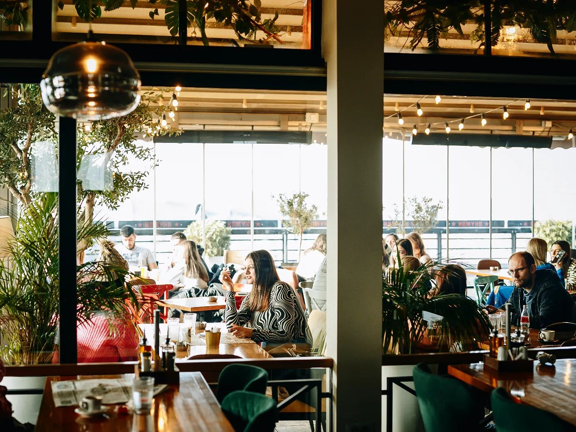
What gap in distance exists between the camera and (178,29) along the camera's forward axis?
3646 mm

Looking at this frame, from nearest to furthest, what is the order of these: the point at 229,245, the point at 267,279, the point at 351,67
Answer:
the point at 351,67, the point at 267,279, the point at 229,245

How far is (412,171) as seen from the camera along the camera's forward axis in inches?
440

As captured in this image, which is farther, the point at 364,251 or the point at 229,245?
the point at 229,245

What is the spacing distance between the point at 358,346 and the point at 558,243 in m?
5.70

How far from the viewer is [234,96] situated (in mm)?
4406

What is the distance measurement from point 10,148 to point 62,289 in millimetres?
1294

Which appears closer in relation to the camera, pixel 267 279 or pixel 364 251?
pixel 364 251

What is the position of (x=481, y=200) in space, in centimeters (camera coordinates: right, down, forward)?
(396, -32, 1194)

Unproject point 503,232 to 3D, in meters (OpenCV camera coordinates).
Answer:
(4.44, 0.34, 12.02)

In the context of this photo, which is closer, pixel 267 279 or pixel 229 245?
pixel 267 279

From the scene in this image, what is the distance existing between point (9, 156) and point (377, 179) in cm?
257

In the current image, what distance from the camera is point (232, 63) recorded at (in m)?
3.65

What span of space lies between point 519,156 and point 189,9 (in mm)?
9697

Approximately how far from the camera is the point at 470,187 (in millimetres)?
11882

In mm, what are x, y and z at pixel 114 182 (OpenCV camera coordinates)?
(-1568, -301, 5301)

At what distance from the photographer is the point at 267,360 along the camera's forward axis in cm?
353

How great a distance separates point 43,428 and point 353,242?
197 centimetres

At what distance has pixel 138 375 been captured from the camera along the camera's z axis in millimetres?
2966

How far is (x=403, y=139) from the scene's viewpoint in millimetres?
10393

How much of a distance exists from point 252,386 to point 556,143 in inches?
402

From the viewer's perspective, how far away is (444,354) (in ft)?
12.1

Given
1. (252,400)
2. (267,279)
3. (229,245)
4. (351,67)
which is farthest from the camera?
(229,245)
